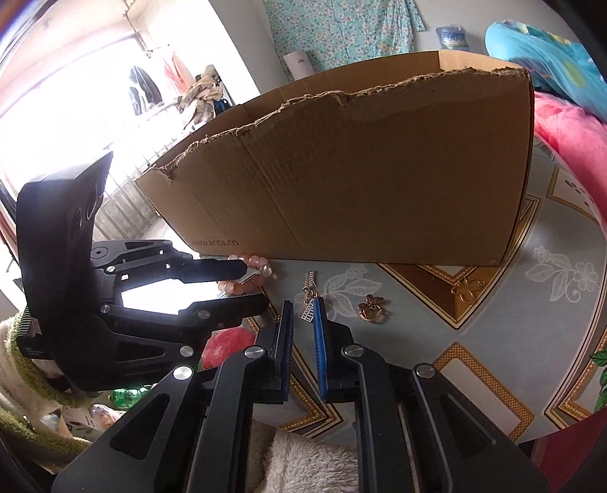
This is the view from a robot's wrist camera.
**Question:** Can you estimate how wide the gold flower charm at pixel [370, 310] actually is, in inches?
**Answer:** I'd say 0.6 inches.

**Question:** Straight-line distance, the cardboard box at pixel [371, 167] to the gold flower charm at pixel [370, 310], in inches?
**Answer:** Somewhere around 3.2 inches.

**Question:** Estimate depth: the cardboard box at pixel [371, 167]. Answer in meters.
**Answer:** Roughly 0.103 meters from the viewpoint.

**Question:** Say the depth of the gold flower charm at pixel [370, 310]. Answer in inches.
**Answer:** Its depth is about 5.2 inches.

